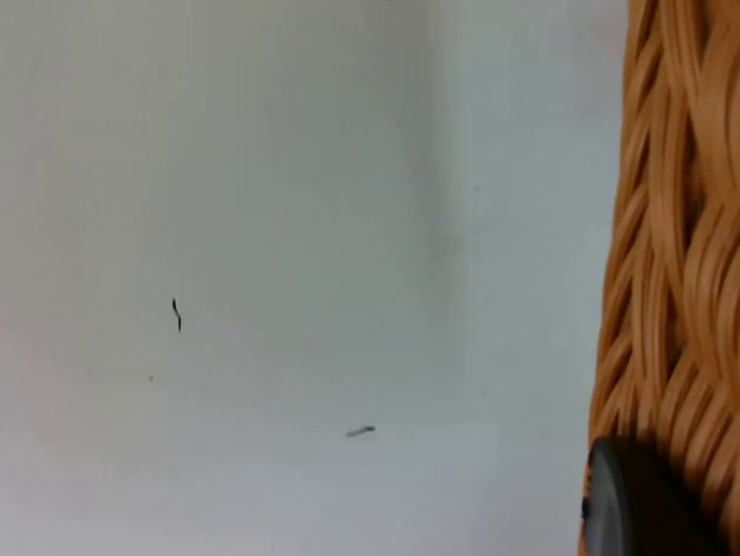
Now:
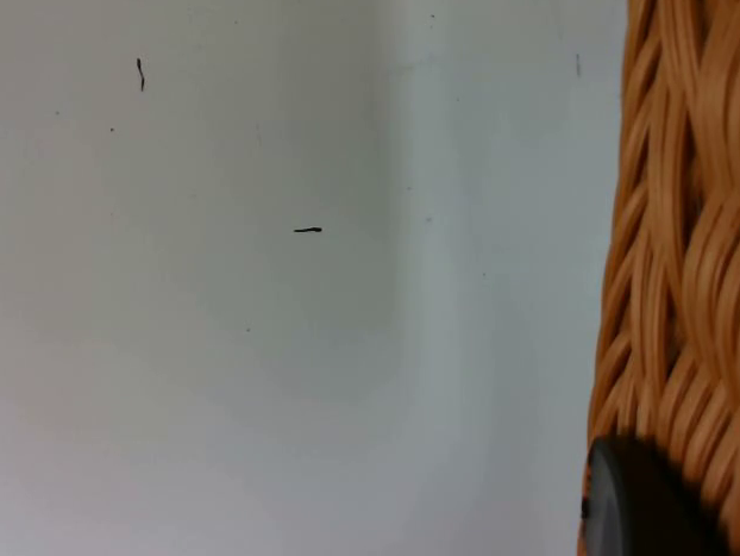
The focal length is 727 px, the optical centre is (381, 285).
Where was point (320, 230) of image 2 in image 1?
[373, 429]
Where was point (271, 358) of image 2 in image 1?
out of view
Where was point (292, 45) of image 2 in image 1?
[332, 248]
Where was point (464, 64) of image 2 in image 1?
[513, 229]
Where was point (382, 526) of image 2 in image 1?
out of view
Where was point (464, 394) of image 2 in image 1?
out of view
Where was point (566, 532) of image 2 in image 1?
out of view
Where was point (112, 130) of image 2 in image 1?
[148, 379]
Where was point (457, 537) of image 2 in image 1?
out of view
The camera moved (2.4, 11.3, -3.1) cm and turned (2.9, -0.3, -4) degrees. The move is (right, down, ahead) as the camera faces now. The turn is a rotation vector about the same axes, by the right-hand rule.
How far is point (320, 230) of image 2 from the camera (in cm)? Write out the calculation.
Match in image 1: (373, 429)
Lens distortion: small
With the camera's turn undone = (373, 429) rotated by (-2.9, 0.3, 4) degrees = (365, 467)
Shift in y = 467 - 230 = 237 px
Pixels from centre = 467 - 285 = 182 px
Depth = (focal length × move down - pixels from centre × move ahead) / shift = (727 × 11.3 - 182 × (-3.1)) / 237 = (8215.1 - (-564.2)) / 237 = 8779.3 / 237 = 37.0 cm
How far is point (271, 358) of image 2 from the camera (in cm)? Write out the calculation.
Match in image 1: out of view, so can't triangulate
Depth ≈ 36.0 cm
